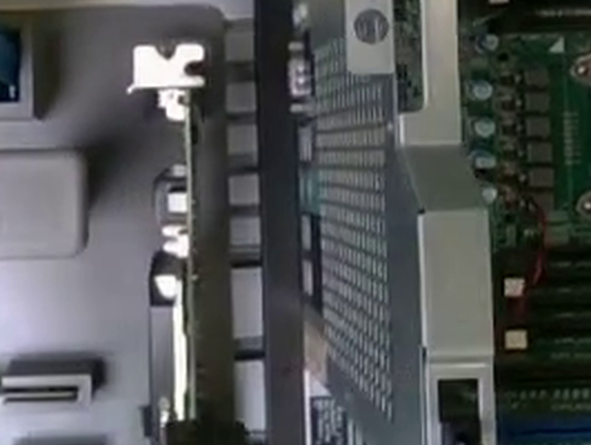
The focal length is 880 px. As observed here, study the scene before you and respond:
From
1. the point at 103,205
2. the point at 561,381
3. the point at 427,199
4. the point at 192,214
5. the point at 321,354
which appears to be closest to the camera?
the point at 427,199

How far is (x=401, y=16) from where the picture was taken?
229 millimetres

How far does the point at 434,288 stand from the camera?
21.8 cm

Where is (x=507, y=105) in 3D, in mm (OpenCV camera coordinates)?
(86, -49, 377)

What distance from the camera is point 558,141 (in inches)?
15.11

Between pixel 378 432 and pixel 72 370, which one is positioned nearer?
pixel 378 432

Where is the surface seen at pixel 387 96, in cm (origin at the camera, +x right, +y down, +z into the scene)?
(2.4, -3.4, 23.8)

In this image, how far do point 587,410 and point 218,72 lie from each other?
20.5 cm

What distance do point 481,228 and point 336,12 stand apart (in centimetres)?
11.1

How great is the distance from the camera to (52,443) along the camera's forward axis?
0.36 meters

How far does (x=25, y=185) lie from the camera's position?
224 mm

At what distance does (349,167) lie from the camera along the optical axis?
0.28m

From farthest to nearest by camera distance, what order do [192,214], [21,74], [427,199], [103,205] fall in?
[103,205], [21,74], [192,214], [427,199]

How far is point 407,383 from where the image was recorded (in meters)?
0.23

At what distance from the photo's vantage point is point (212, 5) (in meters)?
0.37

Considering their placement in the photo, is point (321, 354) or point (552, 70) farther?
point (552, 70)

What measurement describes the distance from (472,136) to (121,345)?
0.553ft

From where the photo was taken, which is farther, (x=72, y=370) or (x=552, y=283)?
(x=552, y=283)

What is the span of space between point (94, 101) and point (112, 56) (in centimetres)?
2.0

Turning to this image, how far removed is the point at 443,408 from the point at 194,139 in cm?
11.4

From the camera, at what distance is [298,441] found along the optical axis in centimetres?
37.6

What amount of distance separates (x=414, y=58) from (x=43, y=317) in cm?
20.5

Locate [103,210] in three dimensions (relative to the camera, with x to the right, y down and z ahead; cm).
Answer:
(-8.0, -0.5, 36.3)
